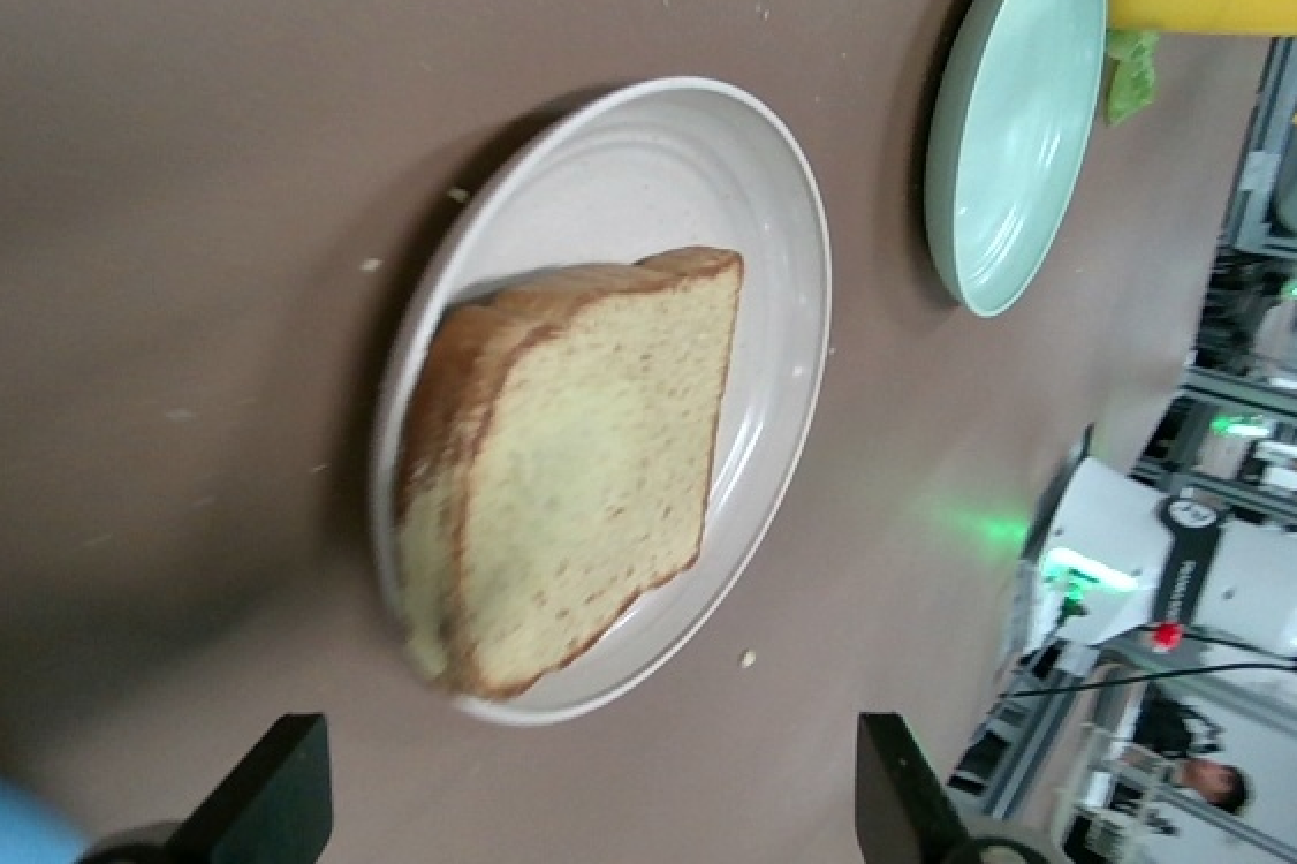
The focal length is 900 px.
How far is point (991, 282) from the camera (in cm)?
52.0
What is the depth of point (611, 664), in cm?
31.3
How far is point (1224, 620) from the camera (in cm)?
83.1
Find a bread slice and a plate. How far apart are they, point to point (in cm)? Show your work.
Bread slice: pixel (565, 406), depth ≈ 23.2 cm
Plate: pixel (1021, 84), depth ≈ 49.4 cm
Offset in the image plane ≈ 28.8 cm
Depth offset = 49.4 - 23.2 = 26.2 cm
Straight-line distance = √(offset in the image plane² + depth offset²) = √(28.8² + 26.2²) = 38.9 cm
